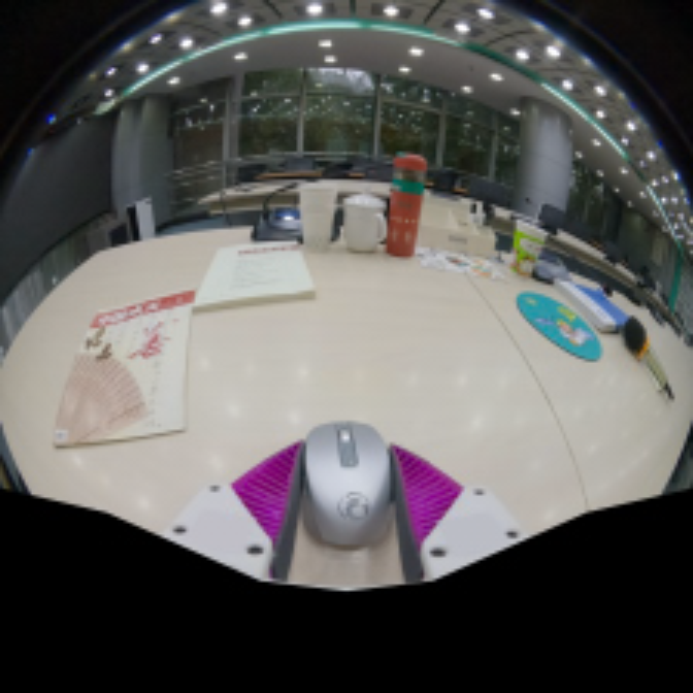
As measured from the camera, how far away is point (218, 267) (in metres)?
0.44

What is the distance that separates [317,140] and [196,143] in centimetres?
231.3

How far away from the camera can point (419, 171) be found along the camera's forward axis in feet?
1.42

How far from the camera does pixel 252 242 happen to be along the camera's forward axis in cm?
58.7

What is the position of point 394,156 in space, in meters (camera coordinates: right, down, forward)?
(0.896, -3.579, 4.139)

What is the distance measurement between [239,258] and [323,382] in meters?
0.35

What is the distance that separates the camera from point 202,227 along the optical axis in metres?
3.41

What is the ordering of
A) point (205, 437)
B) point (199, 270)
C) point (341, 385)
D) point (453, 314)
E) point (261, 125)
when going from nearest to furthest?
point (205, 437) → point (341, 385) → point (453, 314) → point (199, 270) → point (261, 125)

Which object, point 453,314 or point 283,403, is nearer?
point 283,403

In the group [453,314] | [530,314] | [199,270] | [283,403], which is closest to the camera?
[283,403]

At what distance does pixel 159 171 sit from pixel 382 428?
17.817ft

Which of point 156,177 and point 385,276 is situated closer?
point 385,276

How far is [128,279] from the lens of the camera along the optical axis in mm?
442

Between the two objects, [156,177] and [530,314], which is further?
[156,177]

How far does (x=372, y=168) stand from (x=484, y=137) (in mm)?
3900

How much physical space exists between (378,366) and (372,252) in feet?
1.16

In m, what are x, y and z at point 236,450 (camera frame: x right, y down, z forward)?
(-0.089, 0.084, 0.195)

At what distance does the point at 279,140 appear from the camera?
12.205 ft

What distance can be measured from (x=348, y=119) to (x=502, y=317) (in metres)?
5.17

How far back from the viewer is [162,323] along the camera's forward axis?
317mm

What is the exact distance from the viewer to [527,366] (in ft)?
0.97

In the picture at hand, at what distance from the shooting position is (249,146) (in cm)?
368.9

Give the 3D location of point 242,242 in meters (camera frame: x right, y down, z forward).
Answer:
(-0.253, -0.250, 0.591)
